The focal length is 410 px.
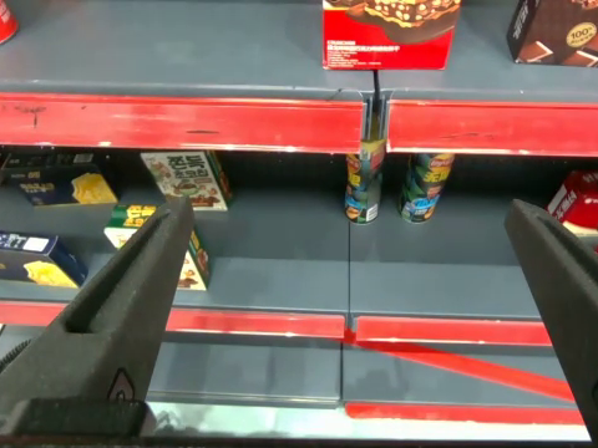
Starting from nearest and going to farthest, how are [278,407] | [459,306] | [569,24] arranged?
[569,24] → [459,306] → [278,407]

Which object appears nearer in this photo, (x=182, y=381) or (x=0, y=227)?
(x=0, y=227)

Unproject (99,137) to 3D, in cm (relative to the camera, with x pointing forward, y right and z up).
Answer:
(36.2, -17.3, 7.5)

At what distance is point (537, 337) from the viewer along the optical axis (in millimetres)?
652

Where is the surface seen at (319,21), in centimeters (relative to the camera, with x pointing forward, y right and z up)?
(37.8, 2.0, 19.0)

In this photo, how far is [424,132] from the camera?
1.110 feet

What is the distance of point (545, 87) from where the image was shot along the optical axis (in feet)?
1.066

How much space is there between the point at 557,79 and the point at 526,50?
3.6 cm

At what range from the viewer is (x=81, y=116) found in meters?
0.346

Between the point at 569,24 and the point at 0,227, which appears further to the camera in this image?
the point at 0,227

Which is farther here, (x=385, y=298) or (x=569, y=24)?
(x=385, y=298)

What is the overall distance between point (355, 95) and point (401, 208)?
0.454m

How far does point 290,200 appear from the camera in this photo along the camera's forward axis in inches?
31.05

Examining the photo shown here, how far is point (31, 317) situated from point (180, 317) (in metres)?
0.276

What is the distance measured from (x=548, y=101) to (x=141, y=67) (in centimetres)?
34.2

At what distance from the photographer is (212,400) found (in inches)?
40.92

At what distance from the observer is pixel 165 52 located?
0.356 metres

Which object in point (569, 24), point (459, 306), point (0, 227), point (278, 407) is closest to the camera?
point (569, 24)

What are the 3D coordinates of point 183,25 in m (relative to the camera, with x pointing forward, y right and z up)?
(0.378, -0.105, 0.183)

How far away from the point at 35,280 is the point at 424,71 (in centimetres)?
70.5

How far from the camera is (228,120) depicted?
1.123 feet

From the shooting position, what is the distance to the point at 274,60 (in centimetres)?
34.8

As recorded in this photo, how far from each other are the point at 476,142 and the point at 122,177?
69.8cm
